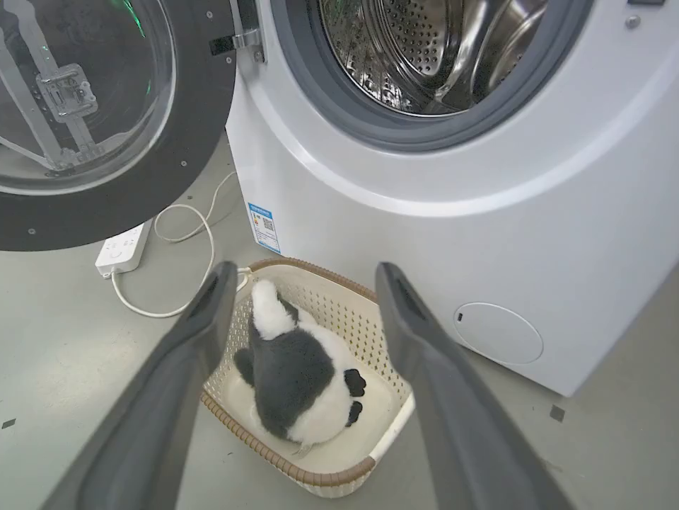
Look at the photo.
[INFO] nearer of the point at (x=59, y=320) and the white power strip near (x=123, y=251): point at (x=59, y=320)
[INFO] point-to-point distance the point at (x=337, y=202)–the point at (x=580, y=421) (inches): 17.8
[INFO] sensor-to-point at (x=101, y=40) distance (inches): 13.1
[INFO] farther target (the point at (x=378, y=135), the point at (x=574, y=53)): point at (x=378, y=135)
[INFO] viewer distance to the point at (x=580, y=421) (inches): 19.8
